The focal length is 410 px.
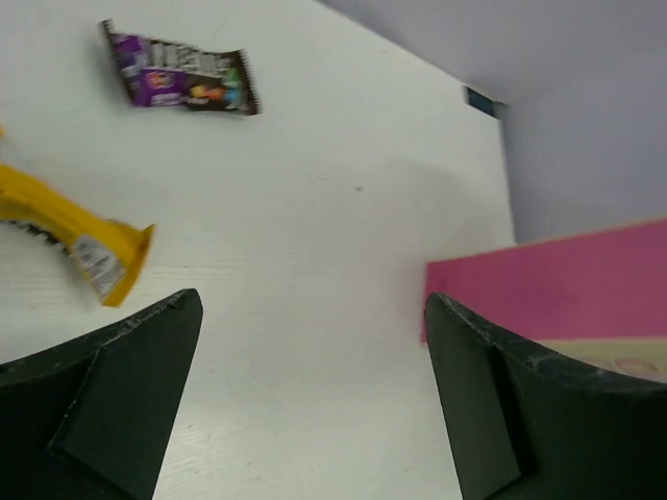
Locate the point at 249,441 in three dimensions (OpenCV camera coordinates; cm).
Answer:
(-6.4, 15.8, 34.3)

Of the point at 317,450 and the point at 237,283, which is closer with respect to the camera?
the point at 237,283

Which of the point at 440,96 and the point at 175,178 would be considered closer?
the point at 175,178

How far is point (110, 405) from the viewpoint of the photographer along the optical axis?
90mm

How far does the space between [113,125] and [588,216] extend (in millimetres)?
717

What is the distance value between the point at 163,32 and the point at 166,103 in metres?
0.068

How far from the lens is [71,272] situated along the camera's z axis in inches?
10.76

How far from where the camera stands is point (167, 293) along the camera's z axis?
1.031ft

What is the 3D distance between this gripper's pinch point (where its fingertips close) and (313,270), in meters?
0.261

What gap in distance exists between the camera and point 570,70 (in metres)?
0.677

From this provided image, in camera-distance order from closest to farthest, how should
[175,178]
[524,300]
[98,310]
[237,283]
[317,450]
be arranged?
[98,310]
[175,178]
[237,283]
[317,450]
[524,300]

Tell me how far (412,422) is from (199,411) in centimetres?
26.8

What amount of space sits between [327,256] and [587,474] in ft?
1.207

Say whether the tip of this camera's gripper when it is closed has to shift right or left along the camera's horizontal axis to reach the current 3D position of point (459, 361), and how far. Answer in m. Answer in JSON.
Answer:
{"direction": "right", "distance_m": 0.042}

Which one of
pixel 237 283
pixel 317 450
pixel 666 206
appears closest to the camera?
pixel 237 283

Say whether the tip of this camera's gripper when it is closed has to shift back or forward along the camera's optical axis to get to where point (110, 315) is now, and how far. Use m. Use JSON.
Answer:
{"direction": "forward", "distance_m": 0.136}

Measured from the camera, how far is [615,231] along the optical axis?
383 mm

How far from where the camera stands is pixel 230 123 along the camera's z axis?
1.208 ft

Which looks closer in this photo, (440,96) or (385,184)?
(385,184)

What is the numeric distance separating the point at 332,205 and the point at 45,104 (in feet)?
0.861

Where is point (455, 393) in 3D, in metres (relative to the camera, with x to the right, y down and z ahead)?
(0.036, 0.039, 0.113)

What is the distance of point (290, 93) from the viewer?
41.9 centimetres

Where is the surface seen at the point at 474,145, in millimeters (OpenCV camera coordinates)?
(243, -177, 666)

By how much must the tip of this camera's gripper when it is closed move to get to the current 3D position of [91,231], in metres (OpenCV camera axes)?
(-0.135, -0.030, 0.094)

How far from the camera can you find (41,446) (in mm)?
68

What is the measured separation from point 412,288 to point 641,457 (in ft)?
1.528

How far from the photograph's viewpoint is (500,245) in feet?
2.234
